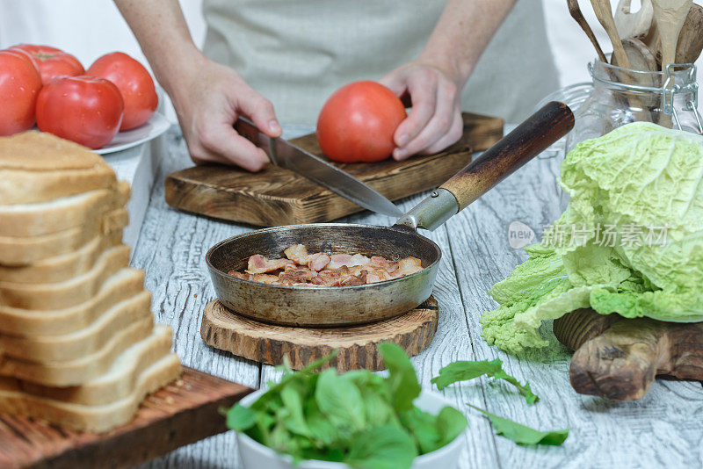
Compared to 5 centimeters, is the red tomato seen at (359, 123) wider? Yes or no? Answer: Yes.
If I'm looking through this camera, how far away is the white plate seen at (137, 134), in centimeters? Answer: Around 129.8 centimeters.
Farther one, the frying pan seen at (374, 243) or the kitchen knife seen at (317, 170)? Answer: The kitchen knife.
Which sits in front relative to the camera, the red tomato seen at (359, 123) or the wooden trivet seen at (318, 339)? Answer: The wooden trivet.
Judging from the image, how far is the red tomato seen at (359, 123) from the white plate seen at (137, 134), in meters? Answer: Around 0.238 meters.
